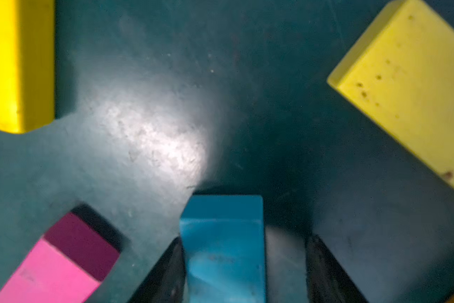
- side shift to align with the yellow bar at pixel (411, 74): 4.7 centimeters to the right
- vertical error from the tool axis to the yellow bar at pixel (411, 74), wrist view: 7.0 centimeters up
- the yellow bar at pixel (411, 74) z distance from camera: 6.5 centimeters
